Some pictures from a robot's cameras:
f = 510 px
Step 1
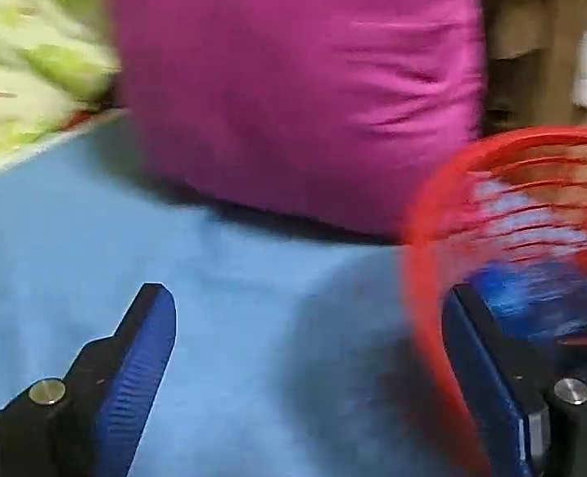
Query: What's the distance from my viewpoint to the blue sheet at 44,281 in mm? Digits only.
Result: 436
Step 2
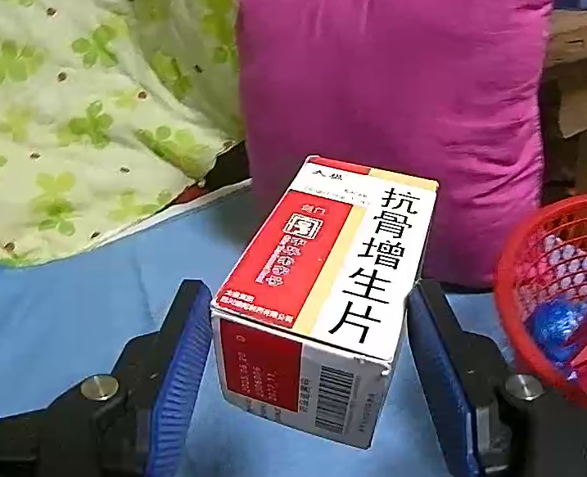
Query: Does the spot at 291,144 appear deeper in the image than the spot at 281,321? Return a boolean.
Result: True
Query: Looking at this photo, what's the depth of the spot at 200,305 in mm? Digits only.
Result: 109
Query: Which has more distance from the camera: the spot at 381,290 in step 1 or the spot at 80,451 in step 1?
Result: spot at 381,290 in step 1
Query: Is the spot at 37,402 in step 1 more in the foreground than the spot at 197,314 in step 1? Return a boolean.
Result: True
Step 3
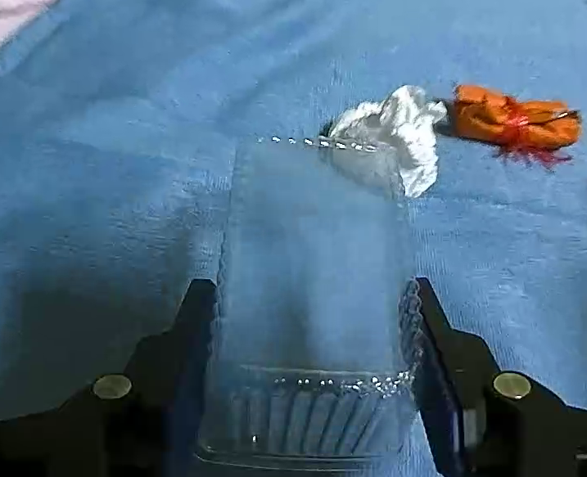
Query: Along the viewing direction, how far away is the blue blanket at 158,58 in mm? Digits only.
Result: 297
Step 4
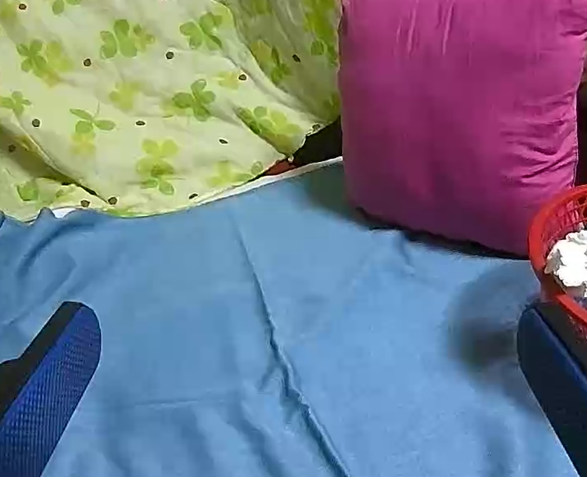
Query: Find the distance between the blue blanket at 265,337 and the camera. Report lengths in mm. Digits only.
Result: 582
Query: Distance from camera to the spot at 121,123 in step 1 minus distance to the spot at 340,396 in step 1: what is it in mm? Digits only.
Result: 374
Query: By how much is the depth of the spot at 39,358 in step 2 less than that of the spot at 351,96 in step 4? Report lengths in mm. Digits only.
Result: 106
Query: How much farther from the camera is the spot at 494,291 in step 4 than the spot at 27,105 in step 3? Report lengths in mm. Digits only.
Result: 298
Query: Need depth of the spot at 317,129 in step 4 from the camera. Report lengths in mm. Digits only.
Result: 1102
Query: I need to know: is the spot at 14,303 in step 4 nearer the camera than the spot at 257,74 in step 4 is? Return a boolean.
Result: True
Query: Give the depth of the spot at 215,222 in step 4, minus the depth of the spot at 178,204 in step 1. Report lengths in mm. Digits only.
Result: 366
